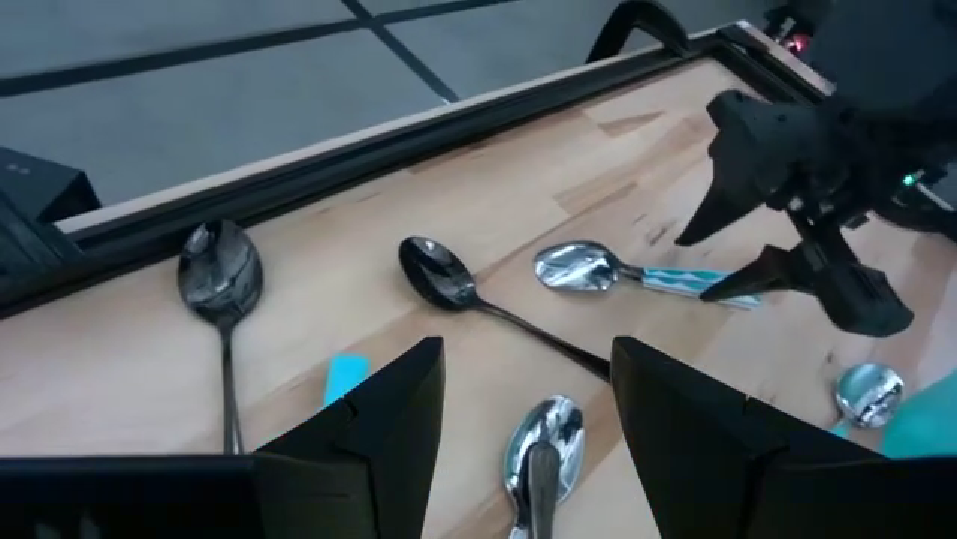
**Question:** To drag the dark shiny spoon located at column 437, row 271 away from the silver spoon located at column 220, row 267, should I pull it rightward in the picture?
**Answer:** yes

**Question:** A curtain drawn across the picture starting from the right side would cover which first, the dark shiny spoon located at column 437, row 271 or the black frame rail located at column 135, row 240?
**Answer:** the dark shiny spoon

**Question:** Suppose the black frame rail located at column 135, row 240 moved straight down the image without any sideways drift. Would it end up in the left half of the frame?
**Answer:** yes

